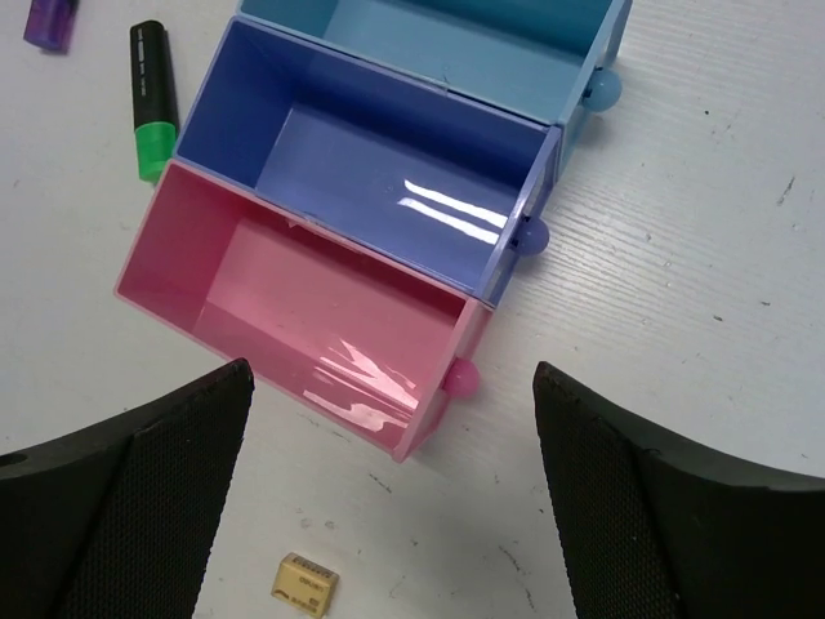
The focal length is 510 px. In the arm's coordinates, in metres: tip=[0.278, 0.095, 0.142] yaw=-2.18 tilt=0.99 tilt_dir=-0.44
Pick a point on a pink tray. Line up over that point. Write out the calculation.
Pink tray: pixel (438, 374)
Going straight down, the gripper lands at: (432, 369)
Error right in the picture ≈ 0.003 m
Error up in the picture ≈ -0.002 m
Picture right, in the arm's axes = (cos(yaw), sin(yaw)) = (cos(-2.18), sin(-2.18)) = (-0.572, -0.820)
Picture up, in the arm's axes = (-sin(yaw), cos(yaw)) = (0.820, -0.572)
Move = error right × picture right + error up × picture up = 0.003 × (-0.572, -0.820) + (-0.002) × (0.820, -0.572) = (-0.003, -0.001) m
Target = tip + move = (0.278, 0.095) + (-0.003, -0.001) = (0.275, 0.094) m
Length of the move = √((-0.003)² + (-0.001)²) = 0.003 m
Lined up to begin with (within 0.02 m)? 0.003 < 0.02, so yes
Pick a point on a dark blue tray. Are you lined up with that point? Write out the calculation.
Dark blue tray: pixel (374, 161)
Going straight down, the gripper lands at: (432, 369)
Error right in the picture ≈ -0.048 m
Error up in the picture ≈ 0.116 m
Picture right, in the arm's axes = (cos(yaw), sin(yaw)) = (cos(-2.18), sin(-2.18)) = (-0.572, -0.820)
Picture up, in the arm's axes = (-sin(yaw), cos(yaw)) = (0.820, -0.572)
Move = error right × picture right + error up × picture up = -0.048 × (-0.572, -0.820) + 0.116 × (0.820, -0.572) = (0.123, -0.027) m
Target = tip + move = (0.278, 0.095) + (0.123, -0.027) = (0.401, 0.068) m
Length of the move = √(0.123² + (-0.027)²) = 0.126 m
Lined up (within 0.02 m)? 0.126 ≥ 0.02, so no
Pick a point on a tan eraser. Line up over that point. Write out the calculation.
Tan eraser: pixel (304, 582)
Going straight down, the gripper lands at: (432, 369)
Error right in the picture ≈ -0.088 m
Error up in the picture ≈ -0.122 m
Picture right, in the arm's axes = (cos(yaw), sin(yaw)) = (cos(-2.18), sin(-2.18)) = (-0.572, -0.820)
Picture up, in the arm's axes = (-sin(yaw), cos(yaw)) = (0.820, -0.572)
Move = error right × picture right + error up × picture up = -0.088 × (-0.572, -0.820) + (-0.122) × (0.820, -0.572) = (-0.050, 0.142) m
Target = tip + move = (0.278, 0.095) + (-0.050, 0.142) = (0.228, 0.237) m
Length of the move = √((-0.050)² + 0.142²) = 0.151 m
Lined up to begin with (within 0.02 m)? 0.151 ≥ 0.02, so no
